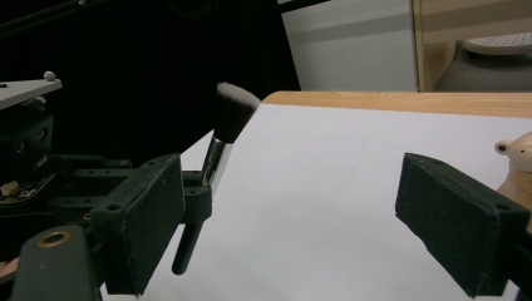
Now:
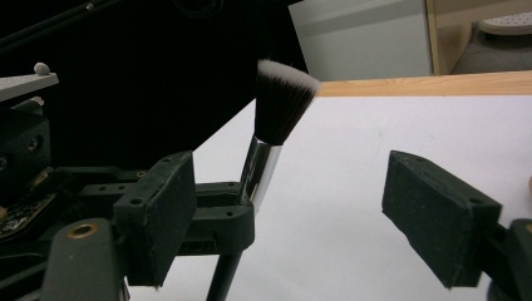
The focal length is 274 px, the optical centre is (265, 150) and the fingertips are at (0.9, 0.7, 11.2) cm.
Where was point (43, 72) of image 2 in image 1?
[50, 78]
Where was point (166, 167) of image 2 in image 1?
[150, 170]
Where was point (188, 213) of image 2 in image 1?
[175, 217]
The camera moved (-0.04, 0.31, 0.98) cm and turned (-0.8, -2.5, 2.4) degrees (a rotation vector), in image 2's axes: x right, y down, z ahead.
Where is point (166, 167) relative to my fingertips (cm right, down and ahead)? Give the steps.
Match in image 1: (150, 170)
Lens distortion: small
Without the rotation = (150, 170) rotated by (0.8, 2.5, -2.4) degrees = (165, 170)
Disparity in y = 170 - 167 = 3 px, too small to triangulate
Estimated depth ≈ 8.8 cm
Right of the camera = (x - centre x) · depth / focal length = (166 - 265) · 8.8 / 274 = -3.2 cm
Down from the camera = (y - centre y) · depth / focal length = (167 - 150) · 8.8 / 274 = 0.5 cm
From the fingertips = (right, down, depth) - fingertips = (-3.2, 0.5, 8.8) - (0.9, 0.7, 11.2) = (-4.1, -0.2, -2.4) cm
Between the fingers? maybe
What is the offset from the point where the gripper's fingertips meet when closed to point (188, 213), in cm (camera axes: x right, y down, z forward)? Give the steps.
Match in image 1: (175, 217)
Lens distortion: small
Without the rotation = (175, 217) rotated by (0.8, 2.5, -2.4) degrees = (191, 216)
Disparity in x = 191 - 188 = 3 px, too small to triangulate
Estimated depth ≈ 9.3 cm
Right of the camera = (x - centre x) · depth / focal length = (188 - 265) · 9.3 / 274 = -2.6 cm
Down from the camera = (y - centre y) · depth / focal length = (213 - 150) · 9.3 / 274 = 2.1 cm
From the fingertips = (right, down, depth) - fingertips = (-2.6, 2.1, 9.3) - (0.9, 0.7, 11.2) = (-3.5, 1.4, -1.9) cm
Between the fingers? maybe
